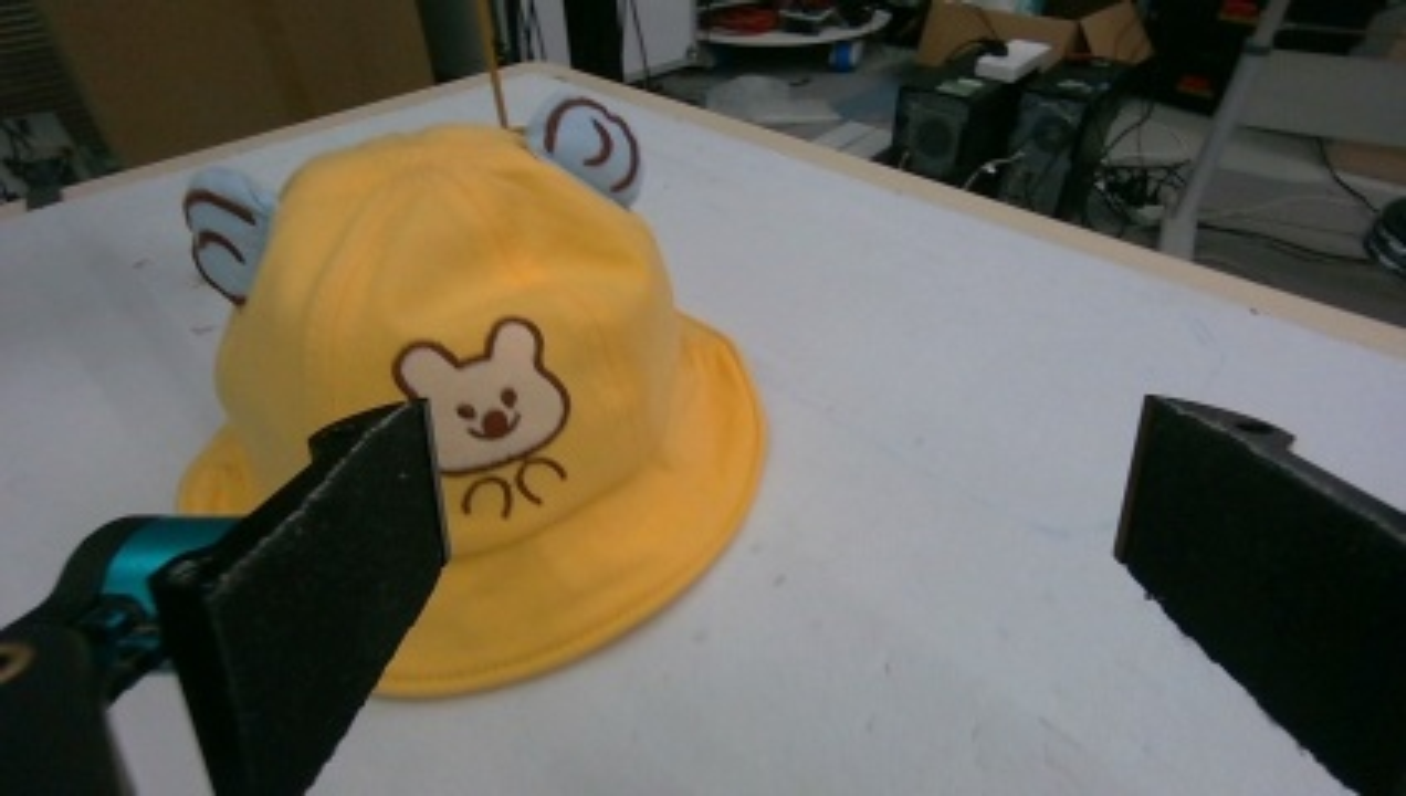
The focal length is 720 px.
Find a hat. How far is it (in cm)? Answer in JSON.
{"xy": [442, 273], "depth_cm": 19.6}
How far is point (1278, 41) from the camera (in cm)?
144.2
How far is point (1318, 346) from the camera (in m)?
0.328
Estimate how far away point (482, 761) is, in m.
0.194
